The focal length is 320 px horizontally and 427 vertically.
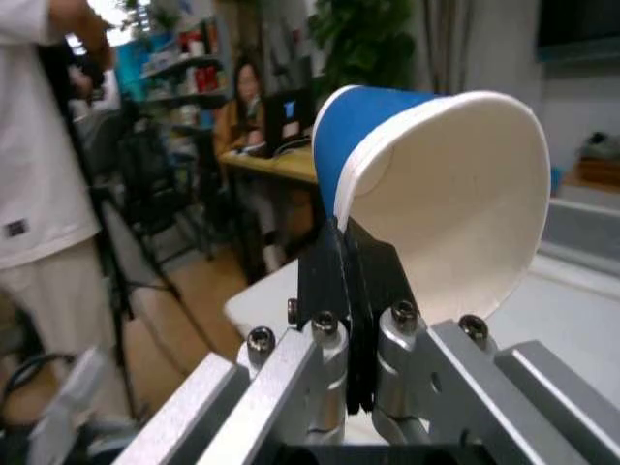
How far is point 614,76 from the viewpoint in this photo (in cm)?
179.1

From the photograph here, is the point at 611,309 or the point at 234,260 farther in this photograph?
the point at 234,260

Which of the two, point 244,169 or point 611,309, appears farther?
point 244,169

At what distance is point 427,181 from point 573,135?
8.210ft

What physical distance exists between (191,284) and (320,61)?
1899mm

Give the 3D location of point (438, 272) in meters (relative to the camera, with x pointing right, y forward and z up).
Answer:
(0.081, 0.190, -0.018)

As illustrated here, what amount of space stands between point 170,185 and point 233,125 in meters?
1.304

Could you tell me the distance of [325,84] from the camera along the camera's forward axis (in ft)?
9.357

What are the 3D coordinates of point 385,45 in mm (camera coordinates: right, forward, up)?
(649, 2527, 1150)

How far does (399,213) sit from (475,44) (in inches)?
105.03

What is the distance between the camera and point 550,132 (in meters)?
2.068

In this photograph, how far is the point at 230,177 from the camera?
6.870 feet

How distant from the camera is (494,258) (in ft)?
0.575

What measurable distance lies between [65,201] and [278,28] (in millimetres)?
2843

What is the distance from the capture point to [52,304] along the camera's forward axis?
0.934 metres

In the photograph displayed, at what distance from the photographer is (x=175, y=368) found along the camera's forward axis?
1770 mm

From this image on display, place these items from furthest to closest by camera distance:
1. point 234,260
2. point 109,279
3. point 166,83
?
1. point 166,83
2. point 234,260
3. point 109,279

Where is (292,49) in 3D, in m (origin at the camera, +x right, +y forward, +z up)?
(-0.136, 3.272, 1.447)

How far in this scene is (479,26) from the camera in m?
2.274

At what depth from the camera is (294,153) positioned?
176.8 centimetres

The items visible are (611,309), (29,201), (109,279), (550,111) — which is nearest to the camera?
(611,309)

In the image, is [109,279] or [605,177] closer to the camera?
[109,279]

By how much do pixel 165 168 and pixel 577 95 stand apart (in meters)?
3.342
